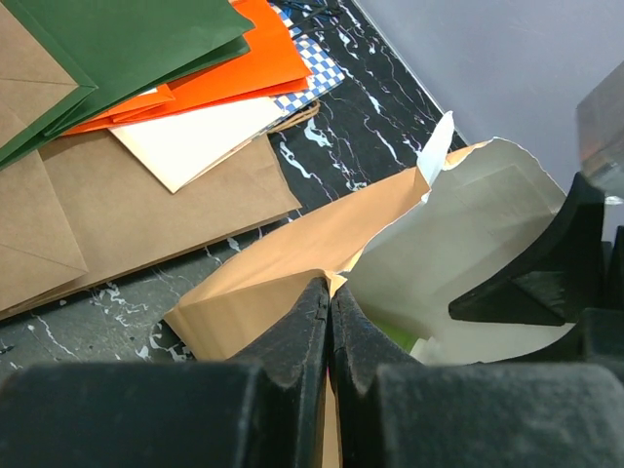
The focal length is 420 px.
[request] I want to know how far the spot at column 162, row 245 is from the camera.
[reply] approximately 13.9 inches
[request] how about the spot at column 269, row 101, is it farther than 40 inches from the camera
Answer yes or no.
[reply] no
[request] What distance is the spot at column 166, row 30 from the camera at?
[reply] approximately 14.9 inches
[request] How distant is the spot at column 269, row 101 from the spot at column 568, row 339?
[reply] approximately 14.4 inches
[request] Need to know if the spot at column 568, row 339 is further from the camera than the spot at column 191, row 53. Answer yes or no.
[reply] no
[request] Can you see whether the spot at column 214, row 30 or the spot at column 455, row 82 is farther from the camera?
[reply] the spot at column 455, row 82
